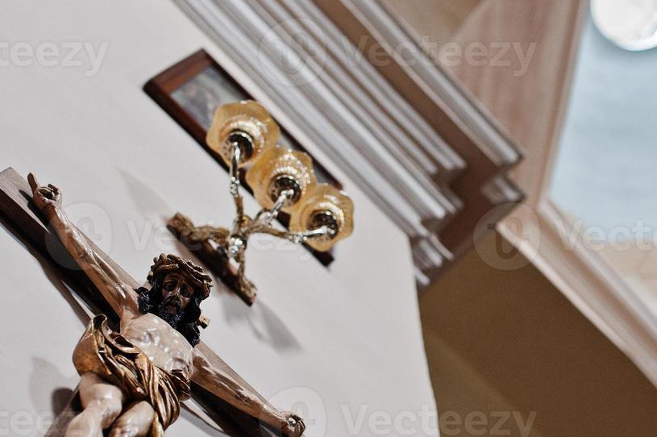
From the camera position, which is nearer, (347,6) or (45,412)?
(45,412)

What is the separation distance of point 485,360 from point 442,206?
5.19 ft

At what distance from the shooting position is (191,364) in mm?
2210

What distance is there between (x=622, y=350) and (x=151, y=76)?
3760mm

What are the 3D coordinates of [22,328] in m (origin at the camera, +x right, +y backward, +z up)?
(-0.68, -2.20, -0.24)

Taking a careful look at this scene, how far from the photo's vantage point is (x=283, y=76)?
4806 mm

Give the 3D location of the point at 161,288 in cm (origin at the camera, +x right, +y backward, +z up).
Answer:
(-38, -229, -16)

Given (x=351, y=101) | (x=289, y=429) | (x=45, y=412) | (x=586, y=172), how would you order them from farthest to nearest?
(x=586, y=172) → (x=351, y=101) → (x=289, y=429) → (x=45, y=412)

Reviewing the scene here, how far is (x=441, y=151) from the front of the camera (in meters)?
5.33

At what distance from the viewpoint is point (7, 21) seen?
10.5 ft

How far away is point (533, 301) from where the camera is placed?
20.7ft

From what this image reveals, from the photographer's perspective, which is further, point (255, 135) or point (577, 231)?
point (577, 231)

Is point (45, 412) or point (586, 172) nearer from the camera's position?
point (45, 412)

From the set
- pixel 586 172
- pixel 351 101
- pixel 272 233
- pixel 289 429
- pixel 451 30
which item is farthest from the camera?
pixel 586 172

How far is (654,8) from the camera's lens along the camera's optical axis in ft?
37.2

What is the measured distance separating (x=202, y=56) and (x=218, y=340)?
159 cm

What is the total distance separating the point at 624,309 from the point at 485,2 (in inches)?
95.8

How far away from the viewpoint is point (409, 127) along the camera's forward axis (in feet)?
17.3

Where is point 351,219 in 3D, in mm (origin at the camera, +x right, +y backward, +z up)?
(78, -3430, -5)

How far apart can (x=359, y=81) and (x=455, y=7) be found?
2352mm

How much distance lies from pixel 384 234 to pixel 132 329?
8.30ft

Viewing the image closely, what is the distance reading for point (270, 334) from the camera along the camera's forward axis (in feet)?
10.3

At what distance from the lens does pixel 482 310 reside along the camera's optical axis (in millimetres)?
6359
